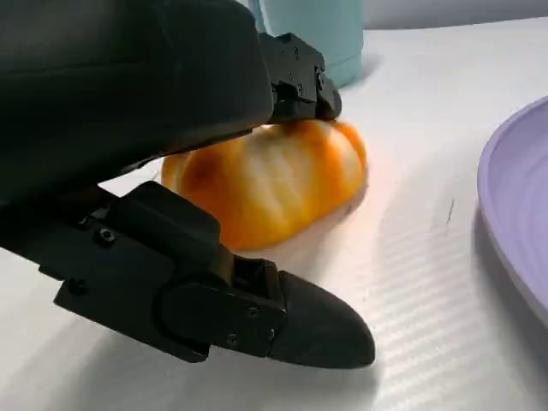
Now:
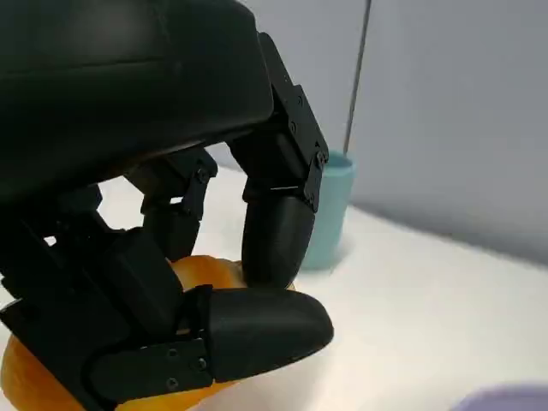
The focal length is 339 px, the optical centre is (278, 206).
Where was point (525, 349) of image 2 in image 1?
out of view
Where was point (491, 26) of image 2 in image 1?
out of view
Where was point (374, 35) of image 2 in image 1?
out of view
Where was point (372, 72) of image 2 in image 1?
out of view
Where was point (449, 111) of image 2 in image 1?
out of view
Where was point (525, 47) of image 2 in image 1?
out of view
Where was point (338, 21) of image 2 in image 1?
out of view
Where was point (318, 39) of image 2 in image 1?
out of view
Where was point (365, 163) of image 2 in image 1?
out of view
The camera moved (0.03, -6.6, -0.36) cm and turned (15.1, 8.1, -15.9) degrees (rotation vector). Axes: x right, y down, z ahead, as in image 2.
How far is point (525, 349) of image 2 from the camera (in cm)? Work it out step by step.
Match in image 1: out of view, so can't triangulate
Depth by eye ≈ 22.8 cm
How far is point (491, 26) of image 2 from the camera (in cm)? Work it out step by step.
Match in image 1: out of view, so can't triangulate
Depth by eye ≈ 27.6 cm
